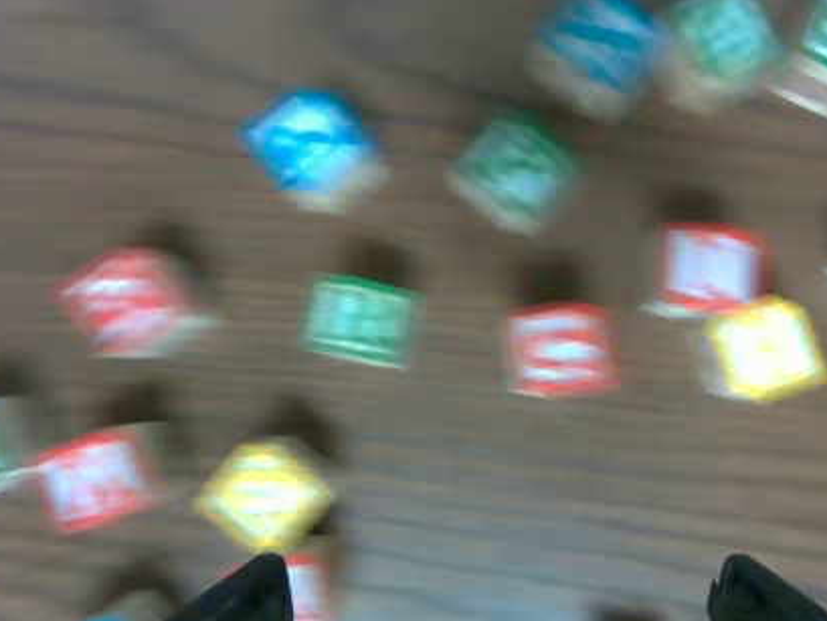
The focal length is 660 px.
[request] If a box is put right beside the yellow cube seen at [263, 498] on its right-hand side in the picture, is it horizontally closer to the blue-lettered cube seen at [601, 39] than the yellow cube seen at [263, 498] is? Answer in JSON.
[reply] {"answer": "yes"}
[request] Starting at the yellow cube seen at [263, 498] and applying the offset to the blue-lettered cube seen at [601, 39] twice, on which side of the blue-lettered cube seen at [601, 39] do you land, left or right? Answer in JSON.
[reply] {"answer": "right"}
